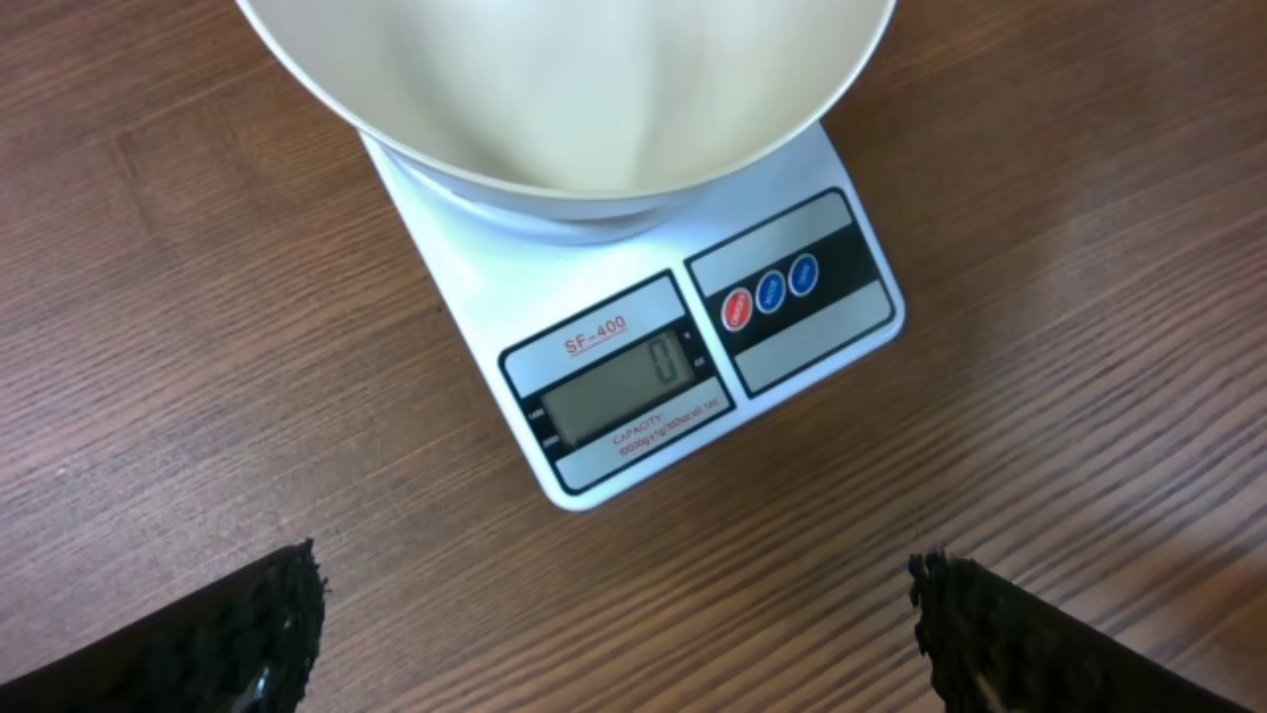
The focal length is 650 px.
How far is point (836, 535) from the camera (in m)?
0.251
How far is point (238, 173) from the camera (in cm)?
22.9
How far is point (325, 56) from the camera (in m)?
0.163
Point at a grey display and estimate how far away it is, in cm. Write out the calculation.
Pixel: (648, 373)
Edge pixels: (554, 422), (683, 352)
Size in pixels = √((683 − 554)² + (422 − 352)²) = 147 px
Physical size ≈ 5.1 cm
Depth = focal length × physical size ÷ size in pixels = 650 × 5.1 ÷ 147 = 22.6 cm
